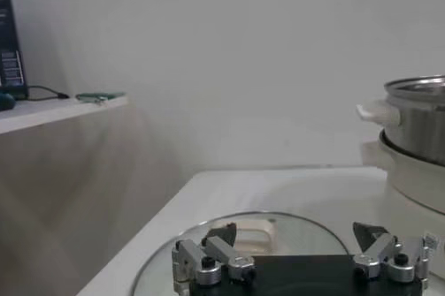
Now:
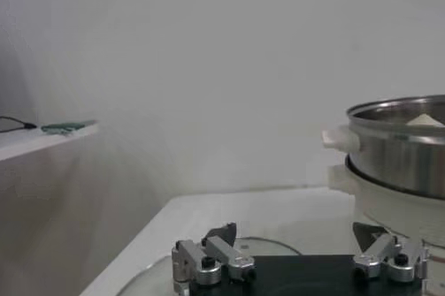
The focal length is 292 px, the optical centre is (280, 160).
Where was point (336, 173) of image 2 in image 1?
[370, 149]
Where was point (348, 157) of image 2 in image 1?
[383, 133]
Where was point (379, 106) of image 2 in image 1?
[419, 83]
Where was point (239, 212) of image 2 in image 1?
[265, 189]
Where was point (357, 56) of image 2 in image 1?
[392, 31]
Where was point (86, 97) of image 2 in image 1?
[115, 69]
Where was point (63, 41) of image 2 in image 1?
[94, 12]
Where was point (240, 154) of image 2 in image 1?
[265, 131]
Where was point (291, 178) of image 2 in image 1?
[315, 158]
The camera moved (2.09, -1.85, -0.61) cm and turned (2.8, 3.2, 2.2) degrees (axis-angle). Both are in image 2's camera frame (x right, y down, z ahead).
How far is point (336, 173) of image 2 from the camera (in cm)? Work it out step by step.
Same point in image 1: (370, 149)
Lens distortion: small
Without the rotation = (370, 149) rotated by (-2.8, -3.2, -2.2) degrees = (352, 160)
Parallax in x = 352 - 336 = 16 px
Pixels from centre = 352 - 280 = 72 px
Depth = (focal length × move right - pixels from centre × move ahead) / parallax = (292 × 2.09 - 72 × (-0.61)) / 16 = (610.28 - (-43.92)) / 16 = 654.2 / 16 = 40.9 cm
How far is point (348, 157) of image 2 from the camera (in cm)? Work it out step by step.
Same point in image 1: (383, 133)
Lens distortion: small
Without the rotation = (383, 133) rotated by (-2.8, -3.2, -2.2) degrees = (364, 144)
Parallax in x = 364 - 348 = 16 px
Pixels from centre = 364 - 280 = 84 px
Depth = (focal length × move right - pixels from centre × move ahead) / parallax = (292 × 2.09 - 84 × (-0.61)) / 16 = (610.28 - (-51.24)) / 16 = 661.52 / 16 = 41.3 cm
